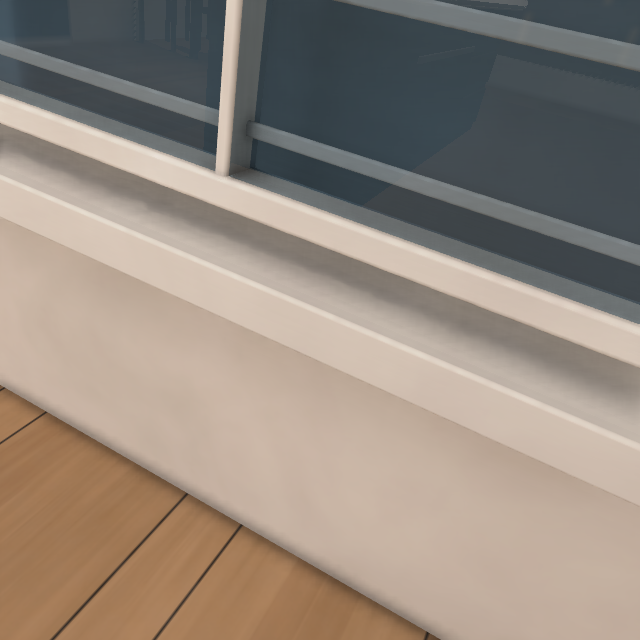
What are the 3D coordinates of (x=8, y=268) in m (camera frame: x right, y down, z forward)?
(-0.595, -0.098, 1.038)

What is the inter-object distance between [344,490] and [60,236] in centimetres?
56.8

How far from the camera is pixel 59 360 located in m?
1.100

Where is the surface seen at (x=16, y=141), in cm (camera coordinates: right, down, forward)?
(-41.6, -24.5, 74.6)

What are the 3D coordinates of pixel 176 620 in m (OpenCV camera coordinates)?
(-0.237, 0.497, 0.899)

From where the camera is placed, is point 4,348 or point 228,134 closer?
point 228,134

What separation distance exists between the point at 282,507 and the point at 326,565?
0.457 feet

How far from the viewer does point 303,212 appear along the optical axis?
0.535 metres

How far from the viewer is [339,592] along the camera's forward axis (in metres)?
0.986

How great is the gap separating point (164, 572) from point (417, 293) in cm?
71.5

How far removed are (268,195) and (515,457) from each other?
464 millimetres

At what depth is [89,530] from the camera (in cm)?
100.3

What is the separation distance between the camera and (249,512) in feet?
3.402

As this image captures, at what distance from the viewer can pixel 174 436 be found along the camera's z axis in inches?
40.84

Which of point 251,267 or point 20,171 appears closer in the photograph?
point 251,267

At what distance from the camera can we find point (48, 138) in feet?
2.122

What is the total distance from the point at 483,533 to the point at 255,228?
0.546 metres

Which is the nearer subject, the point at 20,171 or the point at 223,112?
the point at 223,112

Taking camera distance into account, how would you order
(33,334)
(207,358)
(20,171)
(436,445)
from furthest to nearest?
1. (33,334)
2. (207,358)
3. (436,445)
4. (20,171)

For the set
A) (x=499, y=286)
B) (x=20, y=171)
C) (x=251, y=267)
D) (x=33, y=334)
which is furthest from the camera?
(x=33, y=334)

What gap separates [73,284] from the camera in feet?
3.183

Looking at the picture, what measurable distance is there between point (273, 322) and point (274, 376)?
304mm

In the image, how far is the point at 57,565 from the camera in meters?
0.940
